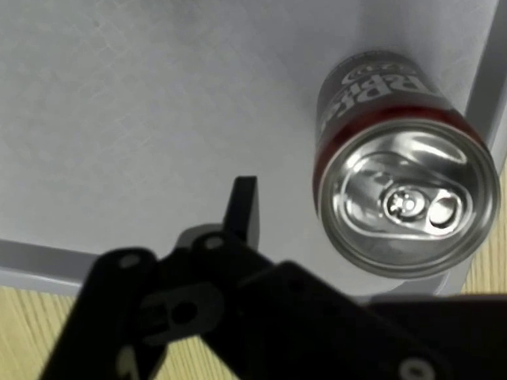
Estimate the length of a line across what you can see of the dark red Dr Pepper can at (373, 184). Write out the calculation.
Real size ≈ 5.3 cm
Edges: (323, 225), (460, 115)
Size in the image = √((460 - 323)² + (225 - 115)²) = 176 px
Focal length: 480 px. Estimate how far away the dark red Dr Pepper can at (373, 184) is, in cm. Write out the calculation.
Distance from the camera = focal length × real size / size in the image = 480 × 5.3 / 176 = 14.5 cm
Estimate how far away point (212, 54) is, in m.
0.235
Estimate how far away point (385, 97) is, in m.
0.152
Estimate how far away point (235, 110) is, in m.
0.245
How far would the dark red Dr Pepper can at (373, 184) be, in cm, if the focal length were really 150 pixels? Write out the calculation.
Distance from the camera = focal length × real size / size in the image = 150 × 5.3 / 176 = 4.5 cm
